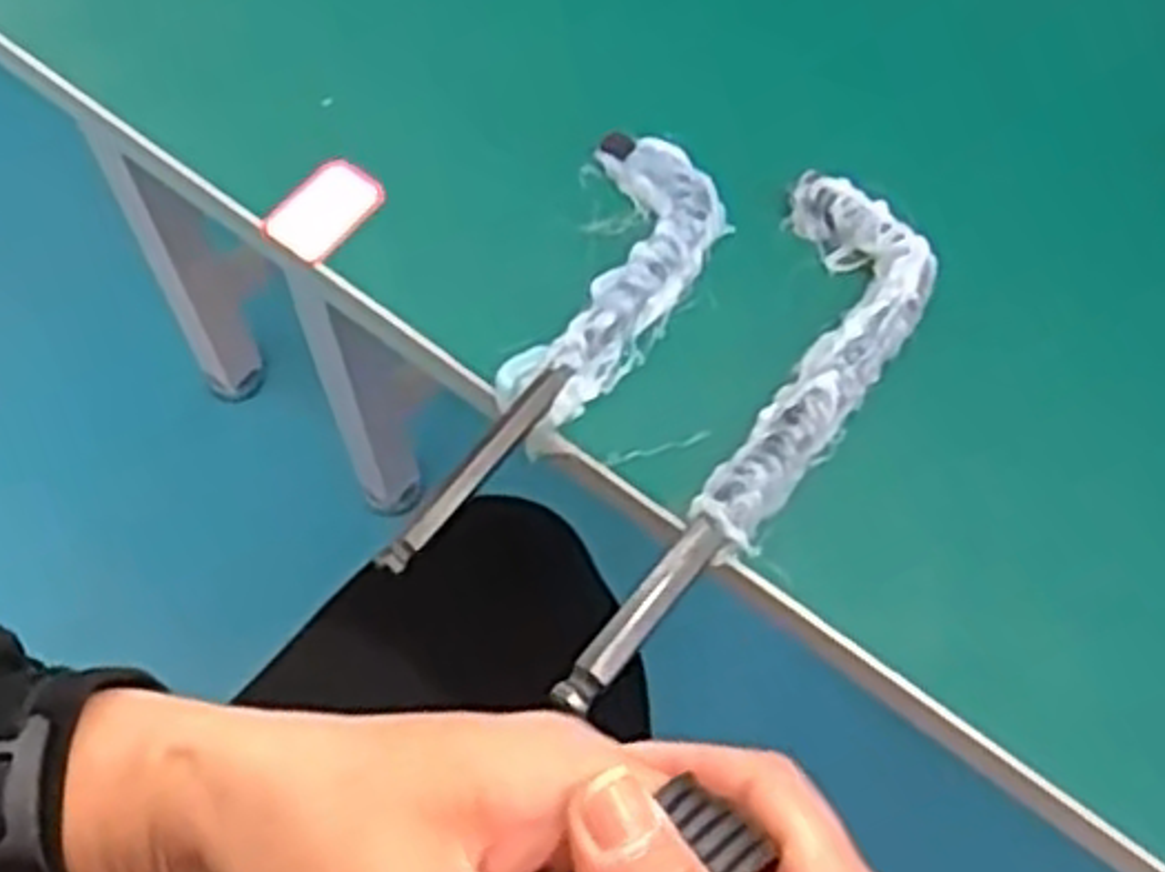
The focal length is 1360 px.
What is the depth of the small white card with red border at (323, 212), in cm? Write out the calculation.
Edge pixels: (283, 248), (365, 170)
Actual size: about 3.6 cm
Size in pixels = sqrt((365 - 283)^2 + (248 - 170)^2) = 113 px
Depth = focal length * actual size / size in pixels = 1360 * 3.6 / 113 = 43.3 cm
